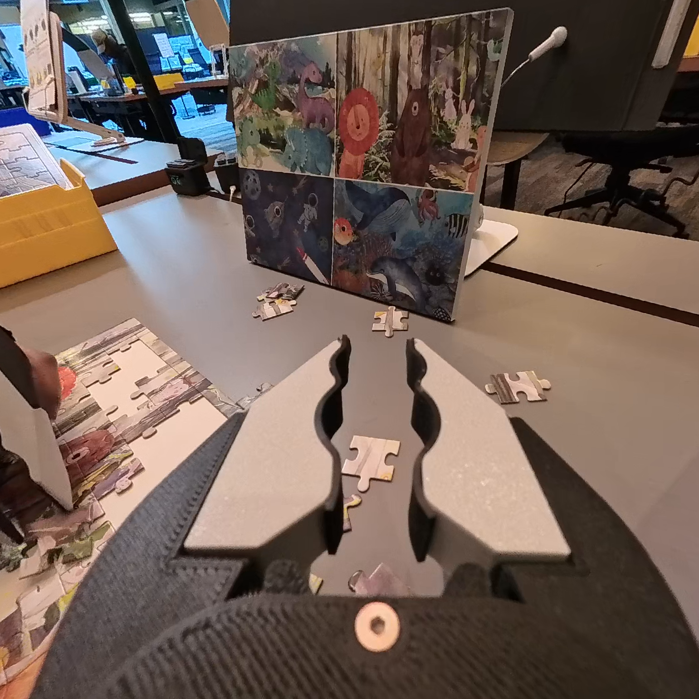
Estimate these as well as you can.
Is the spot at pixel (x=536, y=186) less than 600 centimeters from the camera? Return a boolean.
true

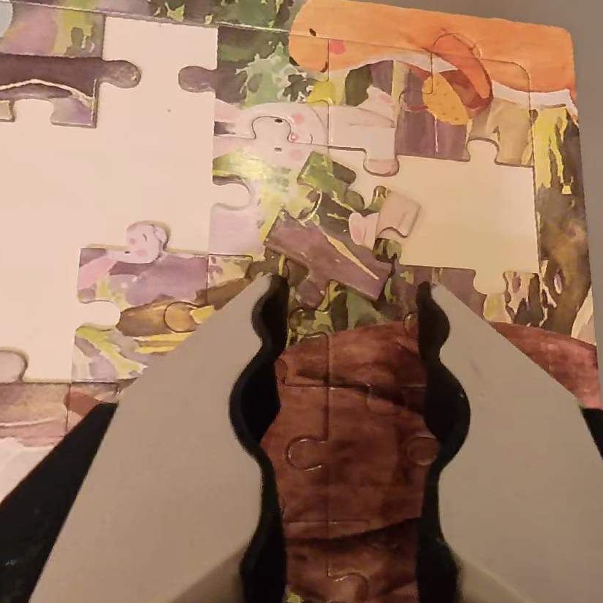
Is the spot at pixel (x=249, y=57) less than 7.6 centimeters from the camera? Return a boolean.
false

